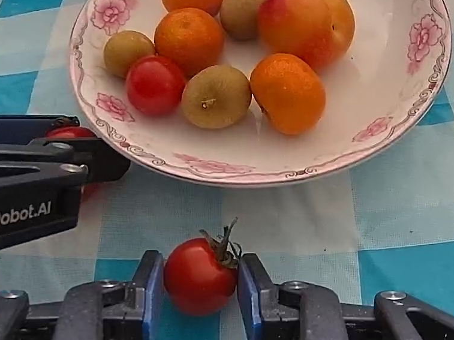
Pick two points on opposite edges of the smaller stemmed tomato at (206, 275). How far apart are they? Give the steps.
True span ~ 2.4 cm
Endpoints: (194, 238), (218, 309)
Apparent span = sqrt((218 - 194)**2 + (309 - 238)**2) = 75 px
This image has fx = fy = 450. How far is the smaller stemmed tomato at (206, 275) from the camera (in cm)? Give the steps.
Depth = focal length * true span / apparent span = 450 * 2.4 / 75 = 14.4 cm
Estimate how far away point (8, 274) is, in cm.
19.4
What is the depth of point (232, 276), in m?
0.134
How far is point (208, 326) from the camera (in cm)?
16.8
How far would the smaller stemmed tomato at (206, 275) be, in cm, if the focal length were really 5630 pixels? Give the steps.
Depth = focal length * true span / apparent span = 5630 * 2.4 / 75 = 180.2 cm
